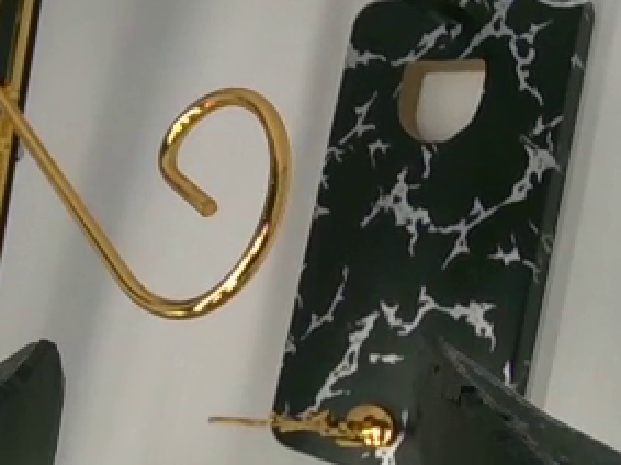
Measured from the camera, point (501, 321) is 41.8 centimetres away.
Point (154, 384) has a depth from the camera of 58.3 centimetres.
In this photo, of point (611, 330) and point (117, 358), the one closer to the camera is point (611, 330).
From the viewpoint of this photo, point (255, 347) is 53.5 centimetres away.
